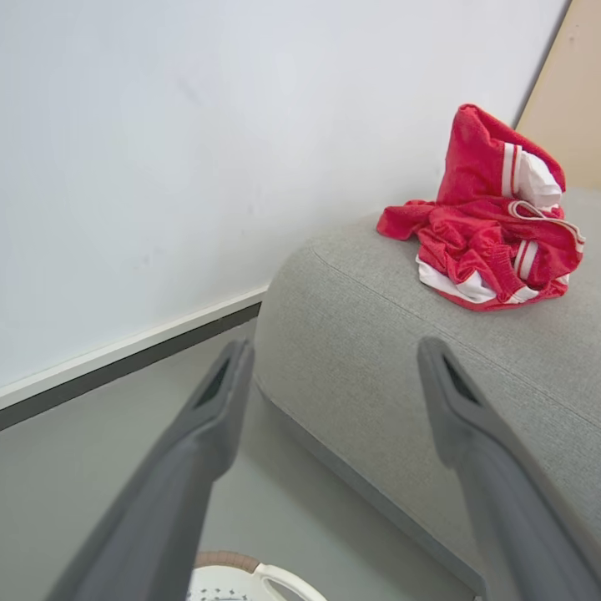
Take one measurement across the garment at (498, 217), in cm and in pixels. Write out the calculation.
Real size ≈ 18.0 cm
Opposite edges: (443, 294), (546, 153)
Apparent size = √((546 − 443)² + (294 − 153)²) = 175 px
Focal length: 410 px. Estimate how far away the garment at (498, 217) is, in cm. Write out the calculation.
Depth = focal length × real size ÷ apparent size = 410 × 18.0 ÷ 175 = 42.2 cm
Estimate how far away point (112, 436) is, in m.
0.593
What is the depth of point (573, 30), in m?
1.209
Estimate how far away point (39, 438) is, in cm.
56.3
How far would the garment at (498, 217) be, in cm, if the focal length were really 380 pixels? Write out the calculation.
Depth = focal length × real size ÷ apparent size = 380 × 18.0 ÷ 175 = 39.1 cm
